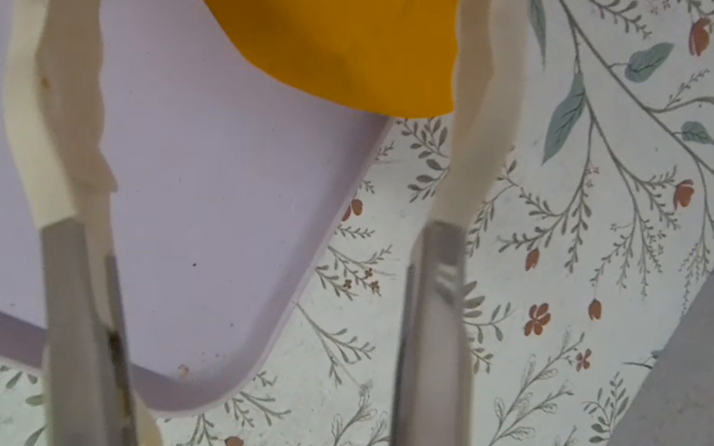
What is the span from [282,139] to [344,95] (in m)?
0.033

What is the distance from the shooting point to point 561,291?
1.059 feet

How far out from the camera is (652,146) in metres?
0.331

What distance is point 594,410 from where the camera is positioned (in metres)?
0.359

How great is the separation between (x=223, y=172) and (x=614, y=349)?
9.67 inches

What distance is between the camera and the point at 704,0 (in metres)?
0.325

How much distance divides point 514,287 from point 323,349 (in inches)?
4.01

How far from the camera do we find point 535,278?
1.021 ft

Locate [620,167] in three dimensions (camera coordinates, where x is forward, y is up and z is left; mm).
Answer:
(323, 25, -126)

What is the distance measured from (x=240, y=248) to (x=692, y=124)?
0.249 m

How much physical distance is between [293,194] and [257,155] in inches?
0.82

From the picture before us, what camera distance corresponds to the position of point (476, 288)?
0.964 ft

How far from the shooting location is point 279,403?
0.829ft

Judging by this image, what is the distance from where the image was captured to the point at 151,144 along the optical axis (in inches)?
7.82

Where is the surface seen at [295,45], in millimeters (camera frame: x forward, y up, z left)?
(184, 50, 20)

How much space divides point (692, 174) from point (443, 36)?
0.225 meters

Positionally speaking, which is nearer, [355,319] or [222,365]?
[222,365]

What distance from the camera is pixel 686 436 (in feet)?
1.369

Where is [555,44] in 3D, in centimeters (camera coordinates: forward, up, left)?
(28.3, 7.3, -8.3)
